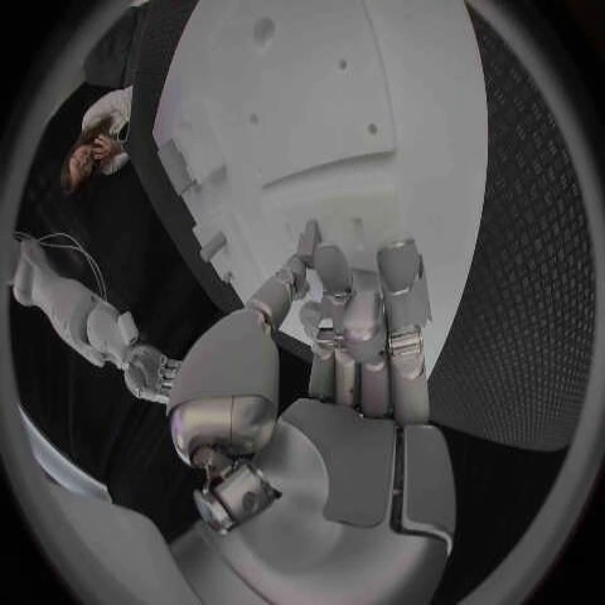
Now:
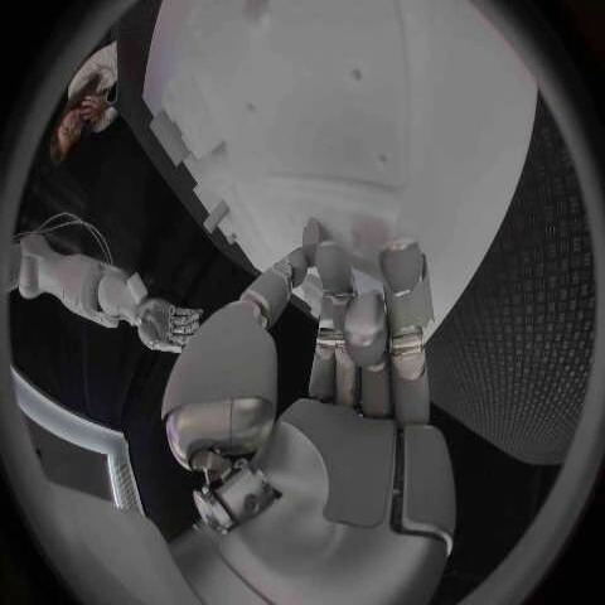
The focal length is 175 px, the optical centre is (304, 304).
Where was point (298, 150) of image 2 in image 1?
[295, 147]
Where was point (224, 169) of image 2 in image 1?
[224, 196]
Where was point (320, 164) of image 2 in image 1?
[317, 154]
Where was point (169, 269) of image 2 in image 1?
[163, 322]
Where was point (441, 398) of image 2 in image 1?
[462, 420]
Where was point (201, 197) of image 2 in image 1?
[198, 234]
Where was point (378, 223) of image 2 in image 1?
[376, 200]
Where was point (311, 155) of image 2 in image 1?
[308, 148]
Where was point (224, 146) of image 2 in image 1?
[226, 170]
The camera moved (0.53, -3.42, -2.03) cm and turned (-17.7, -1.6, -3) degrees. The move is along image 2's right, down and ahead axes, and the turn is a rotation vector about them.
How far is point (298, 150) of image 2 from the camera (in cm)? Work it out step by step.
Match in image 1: (295, 147)
Lens distortion: too large to triangulate
Depth by eye ≈ 8.6 cm
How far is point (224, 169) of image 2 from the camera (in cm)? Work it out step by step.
Match in image 1: (224, 196)
Lens distortion: too large to triangulate
Depth by eye ≈ 15.5 cm
